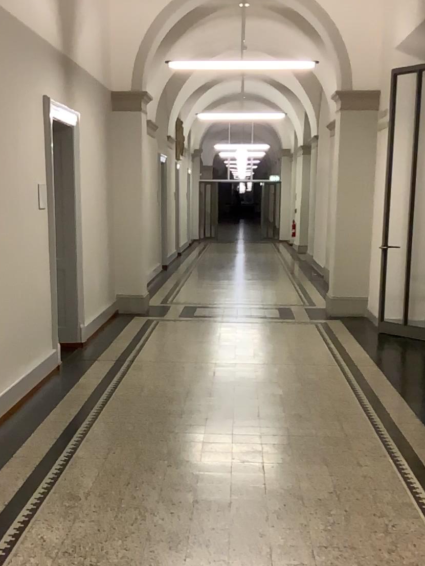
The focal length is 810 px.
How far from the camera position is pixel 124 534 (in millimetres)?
3974

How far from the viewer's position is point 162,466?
16.1 ft

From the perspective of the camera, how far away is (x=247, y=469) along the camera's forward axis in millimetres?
4894

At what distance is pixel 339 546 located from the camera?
3905 mm
